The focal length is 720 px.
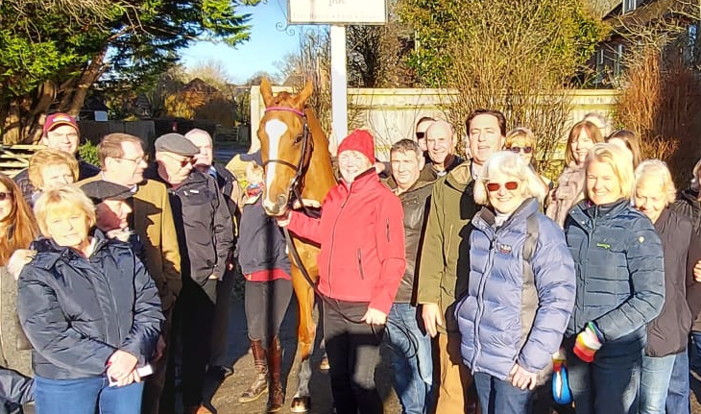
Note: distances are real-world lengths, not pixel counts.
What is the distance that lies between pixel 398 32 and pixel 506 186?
1493 cm

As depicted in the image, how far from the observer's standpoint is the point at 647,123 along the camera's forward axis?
13.1m

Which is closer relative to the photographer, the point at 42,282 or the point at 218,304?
the point at 42,282

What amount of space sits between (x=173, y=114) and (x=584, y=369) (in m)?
47.3

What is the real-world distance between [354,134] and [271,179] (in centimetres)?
75

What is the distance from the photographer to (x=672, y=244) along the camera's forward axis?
12.2ft

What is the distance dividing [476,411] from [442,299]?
0.88m

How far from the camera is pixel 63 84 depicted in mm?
22946

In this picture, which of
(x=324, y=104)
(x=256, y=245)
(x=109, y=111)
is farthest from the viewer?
(x=109, y=111)

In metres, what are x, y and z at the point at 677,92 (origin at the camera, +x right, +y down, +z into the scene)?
(5.47, -1.89, 13.00)

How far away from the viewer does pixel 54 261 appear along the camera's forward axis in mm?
3005

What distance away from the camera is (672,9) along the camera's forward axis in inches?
799

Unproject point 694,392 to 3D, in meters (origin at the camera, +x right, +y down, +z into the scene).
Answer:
(2.61, 1.43, 5.70)

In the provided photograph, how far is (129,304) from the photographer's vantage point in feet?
10.5

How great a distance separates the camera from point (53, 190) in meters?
3.15

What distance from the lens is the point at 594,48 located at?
18.4 meters

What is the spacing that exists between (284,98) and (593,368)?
297 cm

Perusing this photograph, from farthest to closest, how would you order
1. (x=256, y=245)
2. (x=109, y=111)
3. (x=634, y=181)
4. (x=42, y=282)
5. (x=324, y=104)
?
(x=109, y=111)
(x=324, y=104)
(x=256, y=245)
(x=634, y=181)
(x=42, y=282)

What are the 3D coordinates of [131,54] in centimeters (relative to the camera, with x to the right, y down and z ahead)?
(-723, -498, 2333)

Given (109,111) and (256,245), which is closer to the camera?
(256,245)

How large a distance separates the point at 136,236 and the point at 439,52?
1234 cm

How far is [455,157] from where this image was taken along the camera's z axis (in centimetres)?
520

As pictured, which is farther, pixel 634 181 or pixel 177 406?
pixel 177 406
